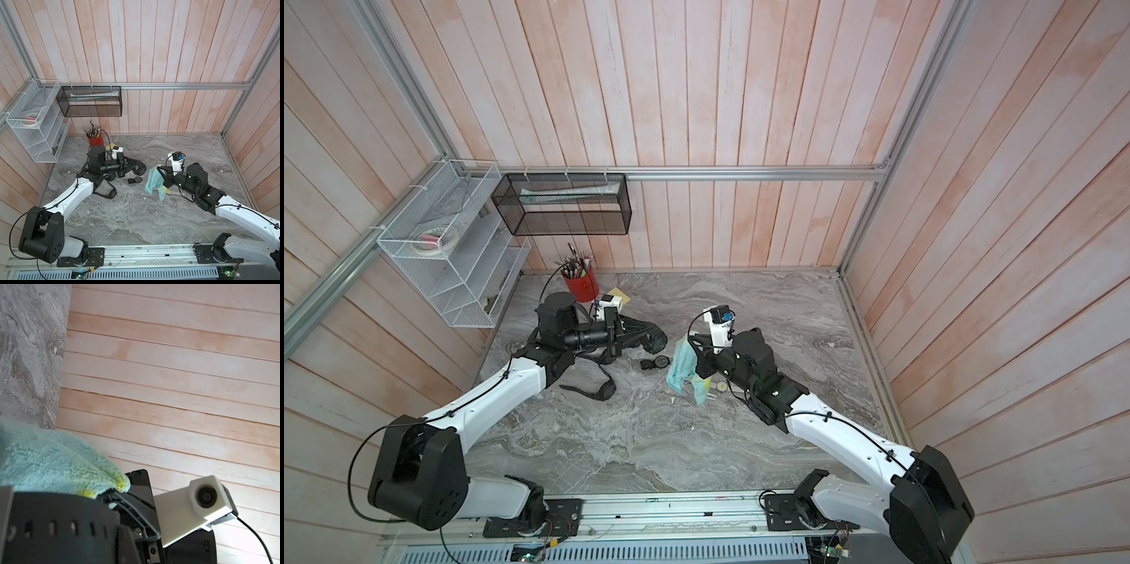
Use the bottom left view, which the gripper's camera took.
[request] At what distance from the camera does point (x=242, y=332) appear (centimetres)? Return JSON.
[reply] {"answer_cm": 69}
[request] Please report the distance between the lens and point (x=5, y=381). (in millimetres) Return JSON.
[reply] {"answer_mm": 370}
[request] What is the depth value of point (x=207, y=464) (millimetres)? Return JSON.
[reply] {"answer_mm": 775}
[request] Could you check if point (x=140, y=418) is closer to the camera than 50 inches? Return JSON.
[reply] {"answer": true}
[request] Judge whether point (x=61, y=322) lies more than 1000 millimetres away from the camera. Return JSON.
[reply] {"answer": false}
